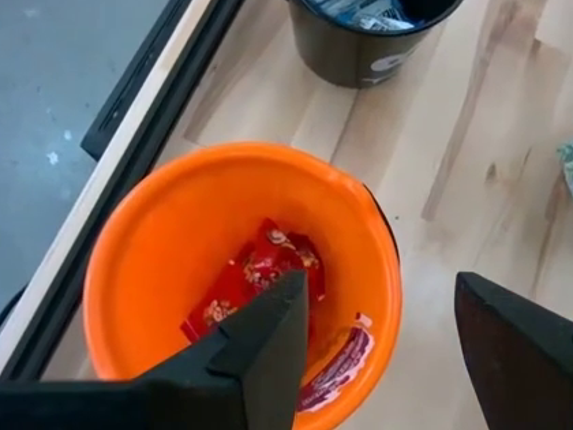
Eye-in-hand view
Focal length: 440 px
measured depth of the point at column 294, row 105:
15.8in
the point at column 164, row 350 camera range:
11.2in
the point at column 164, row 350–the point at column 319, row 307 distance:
4.4in
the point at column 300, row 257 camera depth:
13.1in
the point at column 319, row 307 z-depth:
13.1in
